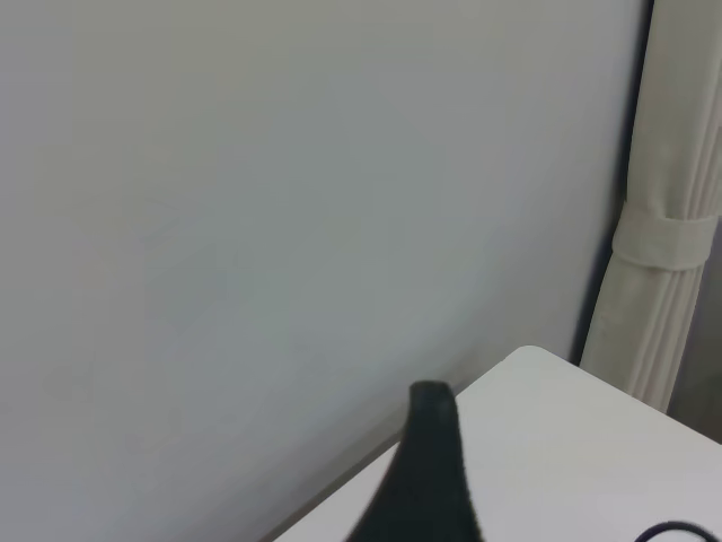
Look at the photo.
Guess how far the surface at <106, 335> is from the lens. Use cm. A rough figure will do. -> 54
Does the surface at <549, 318> lie beyond 83 centimeters of the camera? -> yes
Give me the depth of the surface at <372, 269>. Use cm. A rough figure will do. -> 78
Estimate, in the real 3D scene, the distance from the surface at <202, 385> to the surface at <106, 335>. Use cm. A rough figure will do. -> 13
